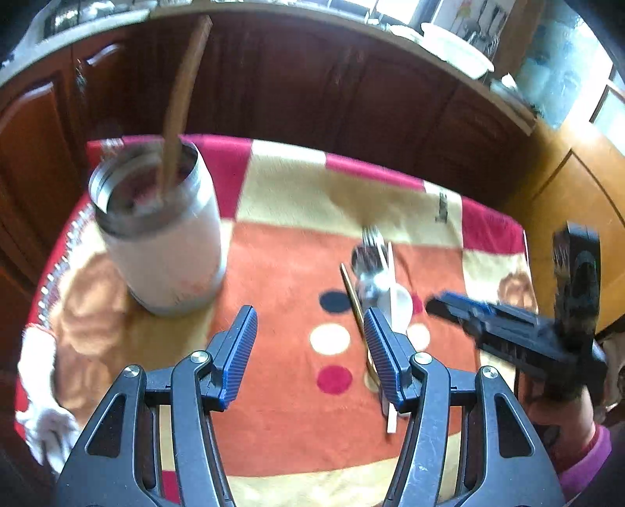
Q: Does point [226, 218] or point [355, 399] sit farther from the camera?
A: point [226, 218]
Q: For my depth test, please say which of point [274, 419] and point [351, 132] is the farther object.
A: point [351, 132]
Q: So which is further, point [491, 166] or point [358, 388]?
A: point [491, 166]
